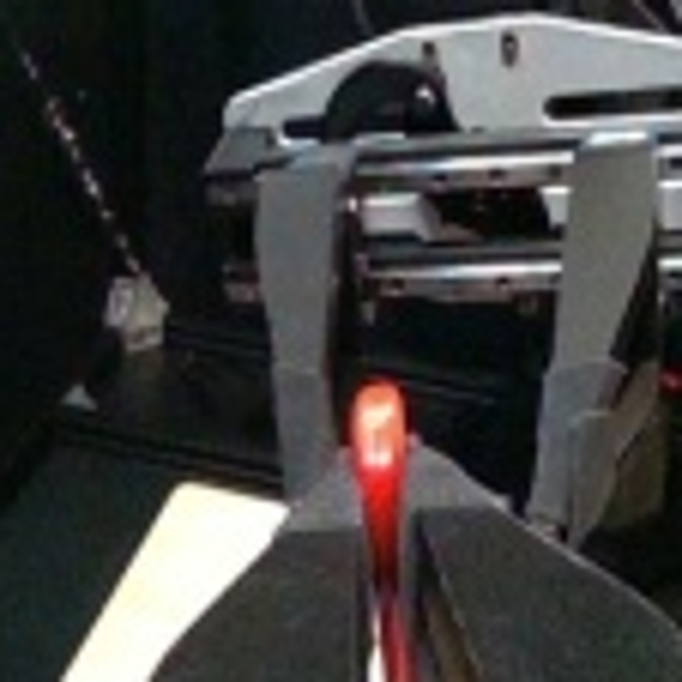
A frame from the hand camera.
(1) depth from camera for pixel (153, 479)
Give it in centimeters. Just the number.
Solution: 71.9
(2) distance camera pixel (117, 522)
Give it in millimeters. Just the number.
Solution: 678
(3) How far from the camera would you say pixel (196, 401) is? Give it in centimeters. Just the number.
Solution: 81.0
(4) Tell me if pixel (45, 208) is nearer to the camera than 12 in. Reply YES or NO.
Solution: NO
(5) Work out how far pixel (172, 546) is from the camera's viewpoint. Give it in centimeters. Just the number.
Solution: 47.1
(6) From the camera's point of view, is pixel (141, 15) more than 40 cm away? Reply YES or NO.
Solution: YES
